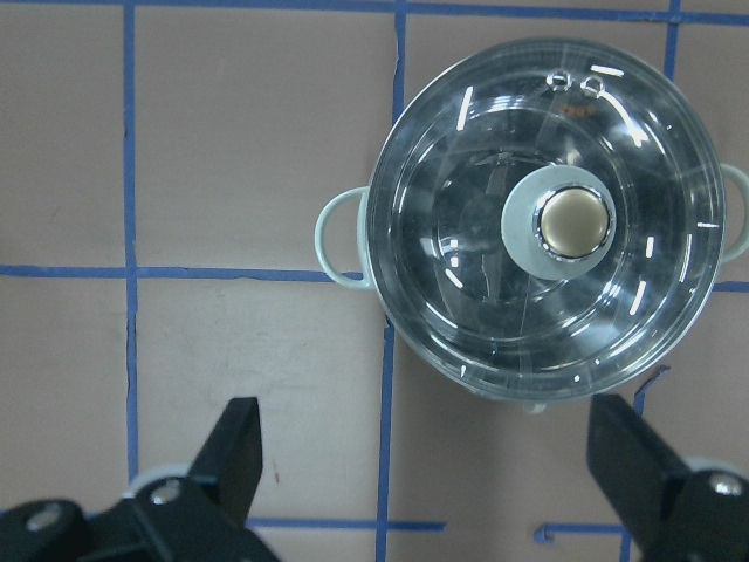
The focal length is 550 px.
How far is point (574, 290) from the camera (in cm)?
44.7
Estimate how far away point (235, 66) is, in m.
0.481
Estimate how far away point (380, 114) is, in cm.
48.6
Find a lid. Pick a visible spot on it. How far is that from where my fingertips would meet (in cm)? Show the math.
Where the fingertips would meet: pixel (423, 412), depth ≈ 15.9 cm
Lid: pixel (544, 211), depth ≈ 30.4 cm
Forward = object depth - fingertip depth = 30.4 - 15.9 = 14.5 cm
Right of the fingertips ≈ 7.8 cm
Down from the fingertips ≈ -7.6 cm
Distance = √(forward² + right² + down²) = √(14.5² + 7.8² + (-7.6)²) = 18.1 cm
